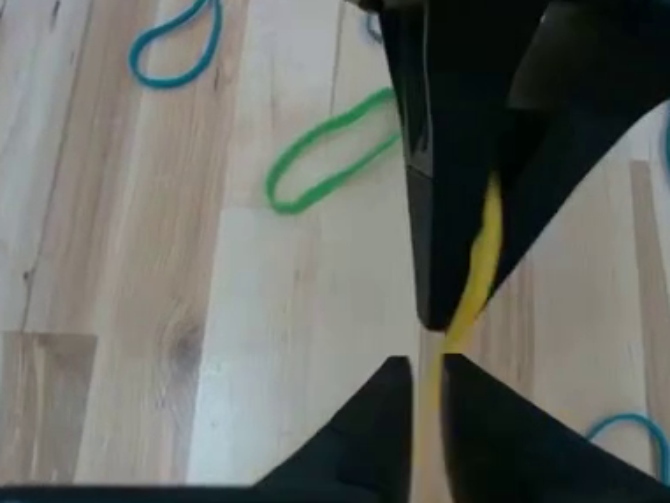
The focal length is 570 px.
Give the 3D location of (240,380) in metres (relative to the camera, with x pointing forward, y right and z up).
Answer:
(0.228, -0.037, -0.052)

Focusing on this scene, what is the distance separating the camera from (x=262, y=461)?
0.715ft

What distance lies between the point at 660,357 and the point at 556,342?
4.2 cm

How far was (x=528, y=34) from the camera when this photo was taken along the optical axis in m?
0.093

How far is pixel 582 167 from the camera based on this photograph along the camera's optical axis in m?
0.109

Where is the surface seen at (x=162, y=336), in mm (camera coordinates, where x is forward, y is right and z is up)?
(237, -70, -35)

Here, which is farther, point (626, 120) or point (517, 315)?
point (517, 315)

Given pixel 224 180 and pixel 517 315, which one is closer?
pixel 517 315

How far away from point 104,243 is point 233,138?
0.236 feet

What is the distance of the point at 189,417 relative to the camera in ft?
0.740

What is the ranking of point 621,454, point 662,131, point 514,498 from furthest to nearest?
1. point 662,131
2. point 621,454
3. point 514,498

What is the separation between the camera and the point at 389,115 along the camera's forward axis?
0.852 feet

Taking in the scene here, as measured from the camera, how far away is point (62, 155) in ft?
0.875

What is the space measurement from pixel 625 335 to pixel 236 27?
224mm

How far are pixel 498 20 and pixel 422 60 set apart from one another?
1.5 centimetres

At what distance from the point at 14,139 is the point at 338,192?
5.91 inches

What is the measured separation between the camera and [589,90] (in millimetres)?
101

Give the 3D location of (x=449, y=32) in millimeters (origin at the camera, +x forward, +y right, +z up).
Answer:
(95, 19, 36)

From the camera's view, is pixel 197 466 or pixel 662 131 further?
pixel 662 131

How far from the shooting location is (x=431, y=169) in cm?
10.7

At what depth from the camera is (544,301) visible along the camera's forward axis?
0.746 ft

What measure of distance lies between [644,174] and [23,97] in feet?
0.931

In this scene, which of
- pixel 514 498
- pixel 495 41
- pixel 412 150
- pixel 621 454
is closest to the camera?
pixel 514 498
